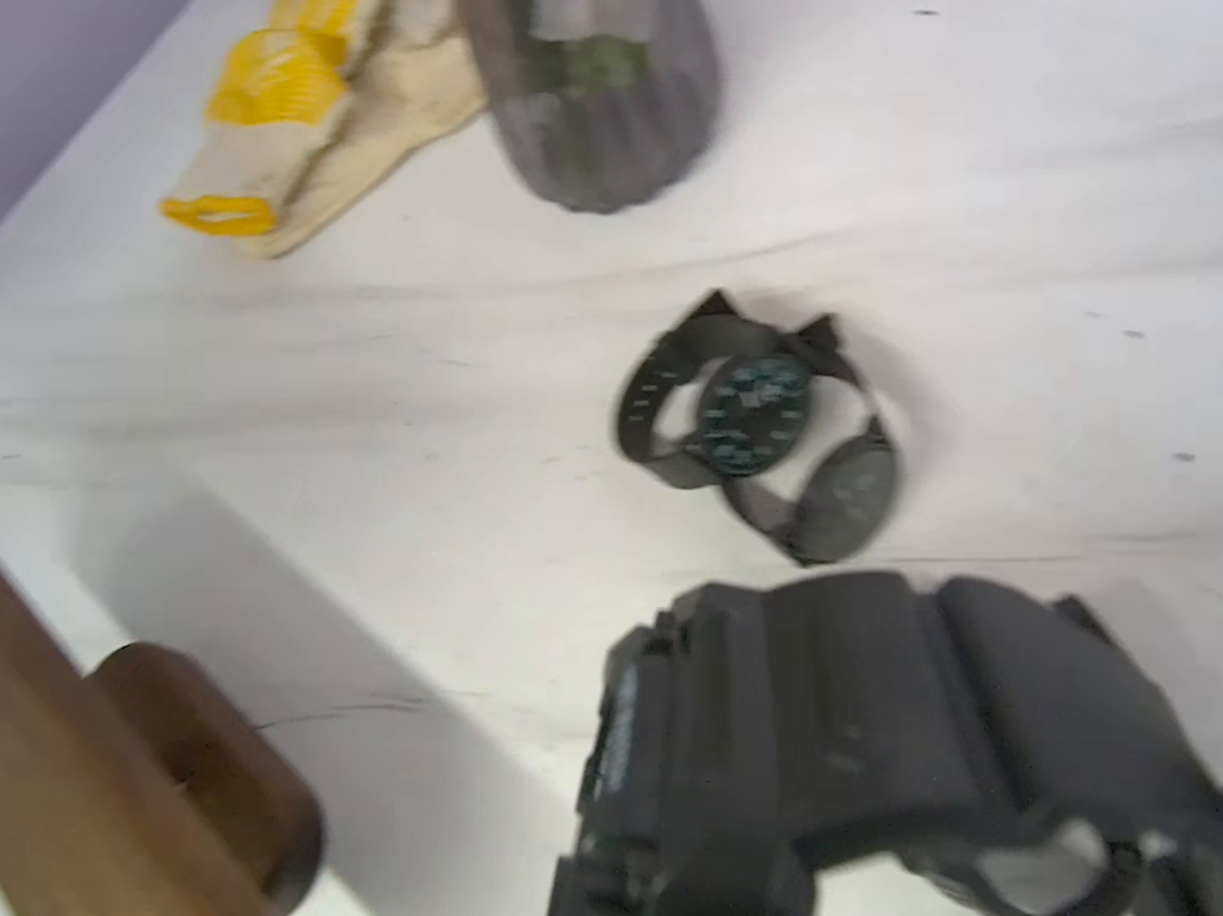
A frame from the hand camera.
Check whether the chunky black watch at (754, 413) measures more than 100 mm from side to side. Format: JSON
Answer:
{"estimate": false}
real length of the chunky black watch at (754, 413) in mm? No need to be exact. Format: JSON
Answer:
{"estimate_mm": 97}
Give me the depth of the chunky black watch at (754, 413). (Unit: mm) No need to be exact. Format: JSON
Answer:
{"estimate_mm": 254}
